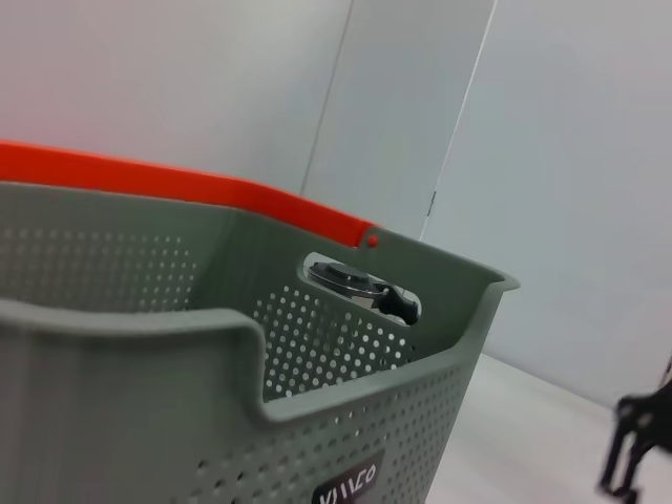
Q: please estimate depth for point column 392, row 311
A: I'd say 64.2 centimetres.
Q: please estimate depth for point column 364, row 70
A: I'd say 71.3 centimetres.
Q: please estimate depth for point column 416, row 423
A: I'd say 33.5 centimetres.
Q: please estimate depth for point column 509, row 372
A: I'd say 91.2 centimetres.
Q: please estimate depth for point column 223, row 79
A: I'd say 53.6 centimetres.
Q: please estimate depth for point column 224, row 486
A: I'd say 21.3 centimetres.
